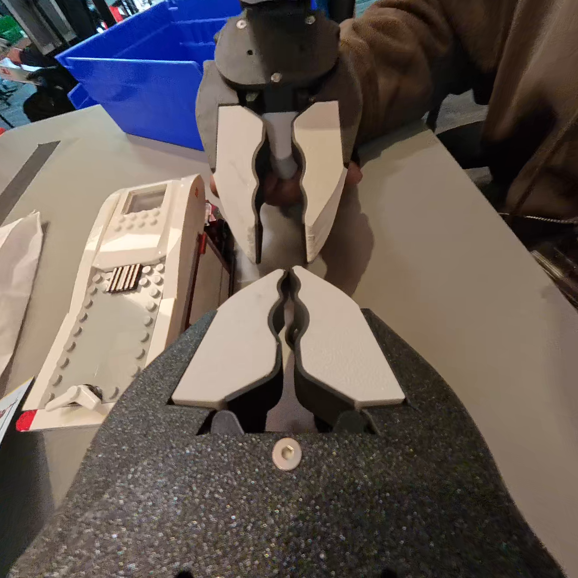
Q: Which of the two, the grey table @ (438,281) or the point at (133,218), is further from the camera? Reply in plain English.
A: The grey table @ (438,281) is more distant.
Q: Which of the two, the white brick-built vehicle @ (125,281) or the point at (3,197), is further from the camera? Reply in plain English.
A: The point at (3,197) is more distant.
Q: Which of the two, the blue bin @ (141,94) or the point at (18,172), is further from the camera? Reply in plain English.
A: The point at (18,172) is more distant.
